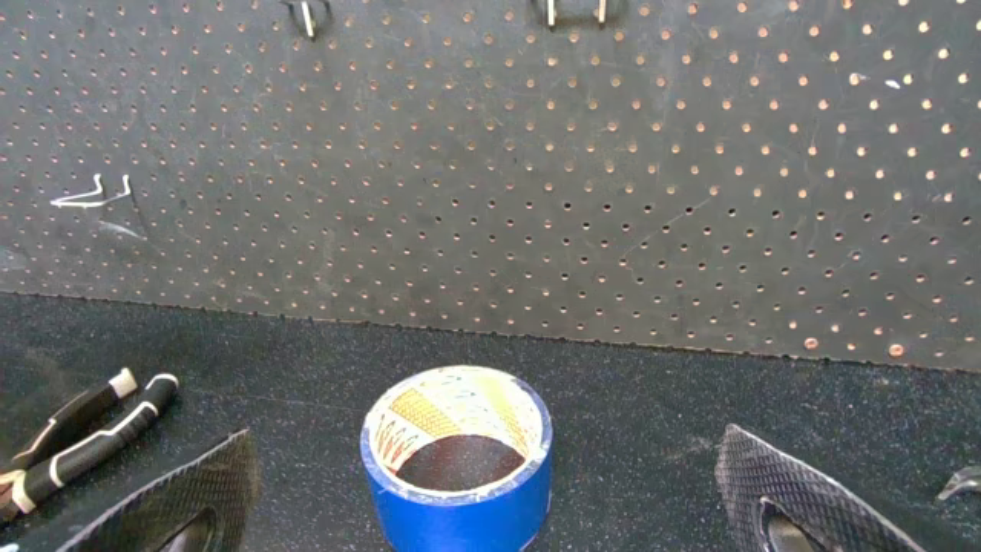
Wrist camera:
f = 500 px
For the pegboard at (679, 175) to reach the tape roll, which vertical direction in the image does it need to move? Down.
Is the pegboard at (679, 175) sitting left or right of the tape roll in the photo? Right.
